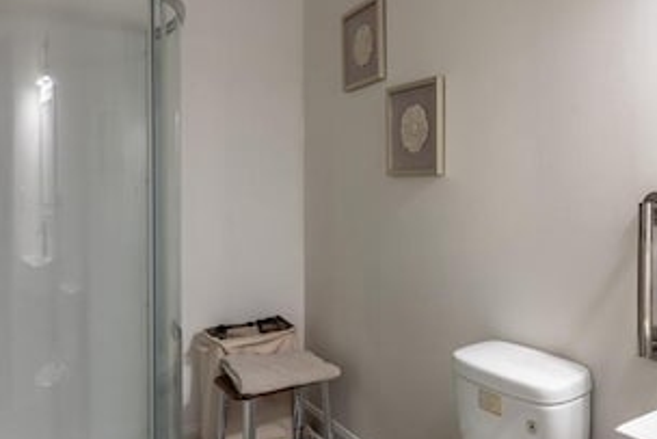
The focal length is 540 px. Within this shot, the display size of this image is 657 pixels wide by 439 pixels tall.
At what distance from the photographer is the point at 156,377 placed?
2.31 metres

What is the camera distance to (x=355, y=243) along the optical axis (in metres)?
2.47

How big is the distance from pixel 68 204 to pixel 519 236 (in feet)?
5.25

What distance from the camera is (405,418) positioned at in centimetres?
210

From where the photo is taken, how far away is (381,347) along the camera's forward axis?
227 cm

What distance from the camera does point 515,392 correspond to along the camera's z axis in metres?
1.31

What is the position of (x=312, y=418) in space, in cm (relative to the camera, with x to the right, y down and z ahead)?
(-4, 98, 278)

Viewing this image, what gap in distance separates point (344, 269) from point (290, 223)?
51cm

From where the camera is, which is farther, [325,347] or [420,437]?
[325,347]

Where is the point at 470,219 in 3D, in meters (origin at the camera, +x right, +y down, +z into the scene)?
(0.48, 0.00, 1.73)

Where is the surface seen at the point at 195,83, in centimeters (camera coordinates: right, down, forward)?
(-58, -65, 274)

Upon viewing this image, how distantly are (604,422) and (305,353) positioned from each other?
60.6 inches

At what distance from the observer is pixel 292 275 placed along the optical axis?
296 cm

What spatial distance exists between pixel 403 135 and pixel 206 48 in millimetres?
1219

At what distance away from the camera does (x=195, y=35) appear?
2.73 meters

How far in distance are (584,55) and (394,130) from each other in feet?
2.96

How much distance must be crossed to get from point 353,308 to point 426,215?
2.38 feet

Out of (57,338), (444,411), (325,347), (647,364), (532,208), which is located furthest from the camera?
(325,347)

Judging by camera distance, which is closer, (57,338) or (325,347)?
(57,338)

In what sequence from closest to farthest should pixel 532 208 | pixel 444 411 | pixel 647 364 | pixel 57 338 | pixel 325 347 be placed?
pixel 647 364
pixel 532 208
pixel 444 411
pixel 57 338
pixel 325 347

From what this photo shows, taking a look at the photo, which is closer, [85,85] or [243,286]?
[85,85]

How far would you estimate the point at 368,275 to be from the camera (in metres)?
2.37

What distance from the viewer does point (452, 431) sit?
6.04ft
